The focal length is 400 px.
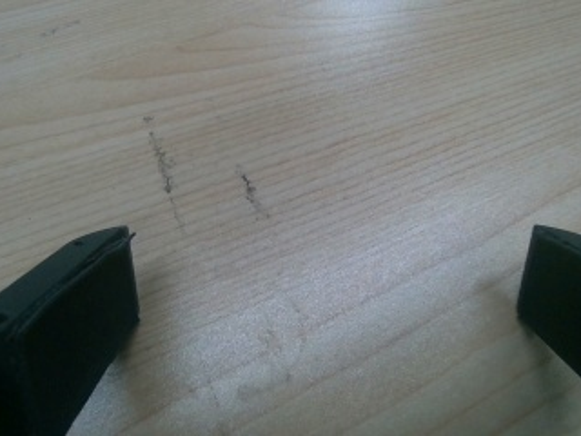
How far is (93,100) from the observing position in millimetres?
126

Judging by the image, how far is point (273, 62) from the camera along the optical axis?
133mm

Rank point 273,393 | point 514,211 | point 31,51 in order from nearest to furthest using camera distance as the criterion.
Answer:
1. point 273,393
2. point 514,211
3. point 31,51

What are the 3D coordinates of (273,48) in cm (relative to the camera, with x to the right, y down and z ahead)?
(-0.6, -5.9, 13.7)

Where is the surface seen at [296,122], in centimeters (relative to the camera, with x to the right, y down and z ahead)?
(0.2, -3.0, 12.2)

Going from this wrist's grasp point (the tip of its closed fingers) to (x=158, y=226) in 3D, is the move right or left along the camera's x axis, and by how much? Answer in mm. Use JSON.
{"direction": "left", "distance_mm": 44}

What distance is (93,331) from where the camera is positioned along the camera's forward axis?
70 millimetres

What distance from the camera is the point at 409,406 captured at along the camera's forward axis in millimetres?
87

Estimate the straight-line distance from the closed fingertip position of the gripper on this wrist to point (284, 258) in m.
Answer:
0.01

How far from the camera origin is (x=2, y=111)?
0.12 meters

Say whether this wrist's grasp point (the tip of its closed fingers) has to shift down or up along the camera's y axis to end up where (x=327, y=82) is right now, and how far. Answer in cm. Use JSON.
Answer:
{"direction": "up", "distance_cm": 5.2}

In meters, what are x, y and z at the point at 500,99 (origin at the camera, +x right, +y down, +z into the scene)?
(0.067, -0.038, 0.126)

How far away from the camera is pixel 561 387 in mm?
89

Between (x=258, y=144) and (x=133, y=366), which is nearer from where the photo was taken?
(x=133, y=366)

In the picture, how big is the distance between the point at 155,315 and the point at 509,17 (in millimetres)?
157

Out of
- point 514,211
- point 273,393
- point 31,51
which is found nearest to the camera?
point 273,393

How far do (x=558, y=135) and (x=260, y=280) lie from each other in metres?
0.10

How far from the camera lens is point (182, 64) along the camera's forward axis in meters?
0.13

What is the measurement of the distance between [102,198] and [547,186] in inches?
4.96

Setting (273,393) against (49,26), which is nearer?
(273,393)

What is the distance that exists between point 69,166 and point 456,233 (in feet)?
0.37

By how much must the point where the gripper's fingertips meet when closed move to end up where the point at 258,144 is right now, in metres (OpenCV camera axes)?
(-0.018, -0.030, 0.005)

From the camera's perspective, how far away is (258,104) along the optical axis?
125 mm

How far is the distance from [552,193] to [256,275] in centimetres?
8.6

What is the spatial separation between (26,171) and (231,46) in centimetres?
7.7

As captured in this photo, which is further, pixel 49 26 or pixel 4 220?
pixel 49 26

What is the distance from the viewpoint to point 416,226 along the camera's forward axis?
0.11m
